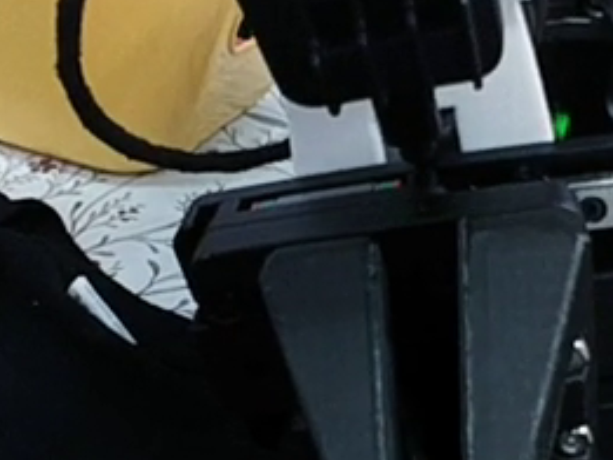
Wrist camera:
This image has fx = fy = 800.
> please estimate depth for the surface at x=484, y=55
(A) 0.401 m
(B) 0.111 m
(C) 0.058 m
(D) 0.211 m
B
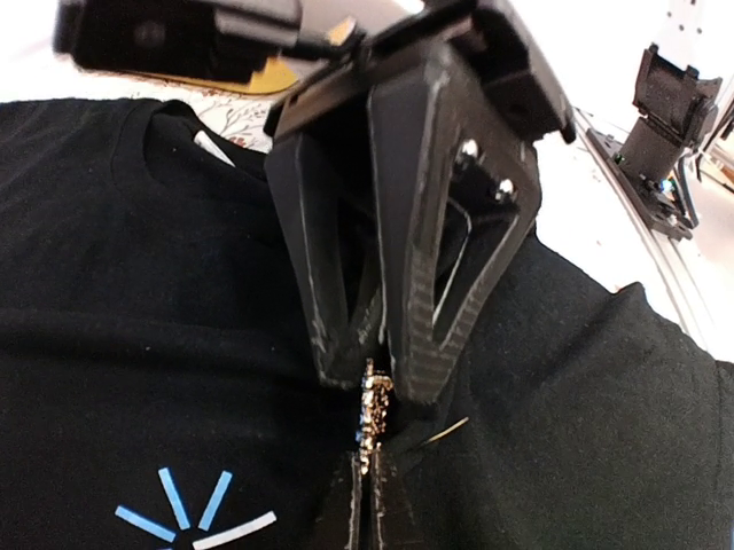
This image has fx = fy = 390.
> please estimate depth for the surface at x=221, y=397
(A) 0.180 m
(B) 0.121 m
B
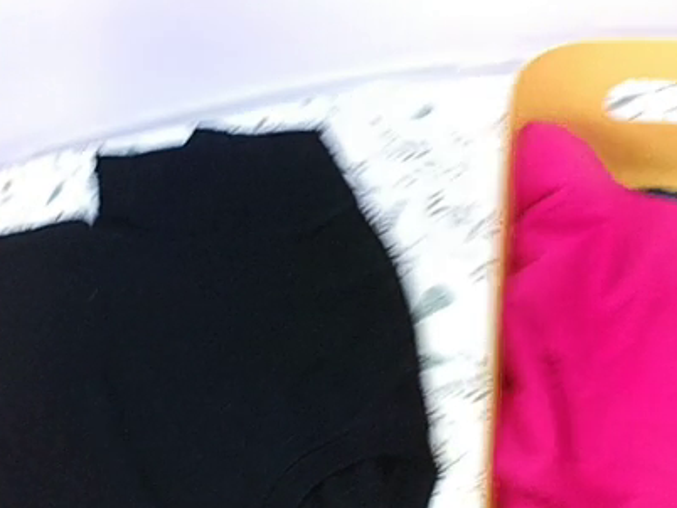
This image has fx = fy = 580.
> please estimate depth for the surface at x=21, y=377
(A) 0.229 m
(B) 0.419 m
B
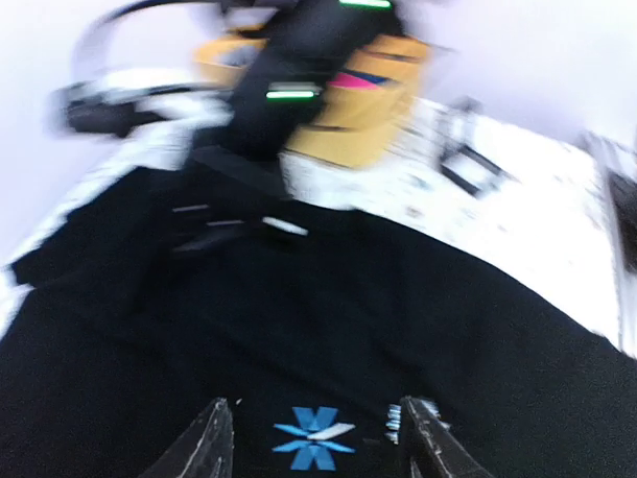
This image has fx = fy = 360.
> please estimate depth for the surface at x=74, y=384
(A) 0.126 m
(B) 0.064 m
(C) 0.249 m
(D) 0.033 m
C
